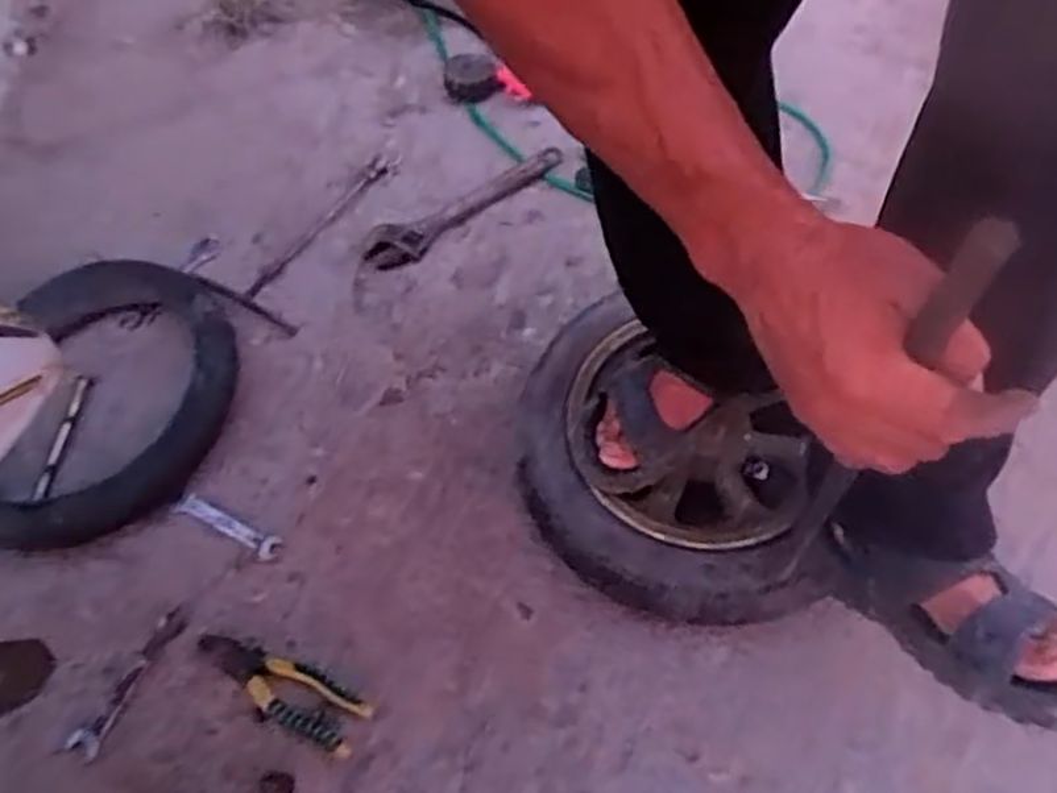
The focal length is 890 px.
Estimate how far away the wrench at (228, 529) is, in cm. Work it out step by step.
Edge pixels: (177, 502), (278, 553)
Physical size parallel to the image plane ≈ 12.4 cm
Size in the image = √((278 - 177)² + (553 - 502)²) = 113 px
Depth = focal length · physical size / size in the image = 890 · 12.4 / 113 = 97.7 cm
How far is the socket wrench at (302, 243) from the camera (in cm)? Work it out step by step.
Edge pixels: (382, 155), (280, 329)
Physical size parallel to the image plane ≈ 26.6 cm
Size in the image = √((382 - 280)² + (329 - 155)²) = 202 px
Depth = focal length · physical size / size in the image = 890 · 26.6 / 202 = 117.2 cm
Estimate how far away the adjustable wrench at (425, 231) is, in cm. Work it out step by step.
Edge pixels: (361, 254), (561, 162)
Physical size parallel to the image plane ≈ 29.1 cm
Size in the image = √((561 - 361)² + (254 - 162)²) = 220 px
Depth = focal length · physical size / size in the image = 890 · 29.1 / 220 = 117.7 cm
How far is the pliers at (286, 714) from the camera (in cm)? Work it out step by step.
Edge pixels: (204, 634), (365, 718)
Physical size parallel to the image plane ≈ 17.8 cm
Size in the image = √((365 - 204)² + (718 - 634)²) = 182 px
Depth = focal length · physical size / size in the image = 890 · 17.8 / 182 = 87.0 cm
